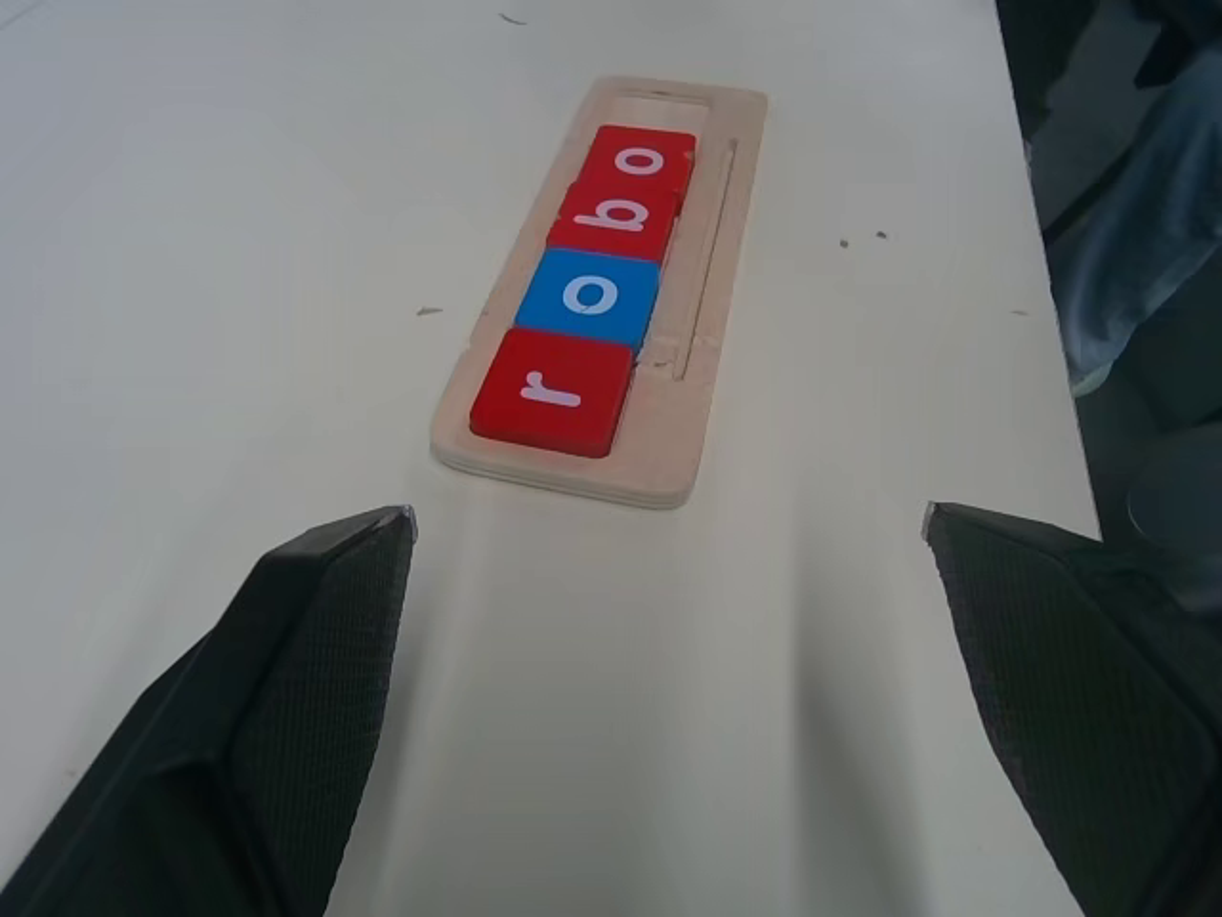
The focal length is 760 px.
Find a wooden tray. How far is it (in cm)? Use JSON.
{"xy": [652, 467], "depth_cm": 16.8}
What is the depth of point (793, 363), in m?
0.194
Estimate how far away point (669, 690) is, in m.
0.146
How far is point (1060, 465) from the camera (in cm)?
17.8
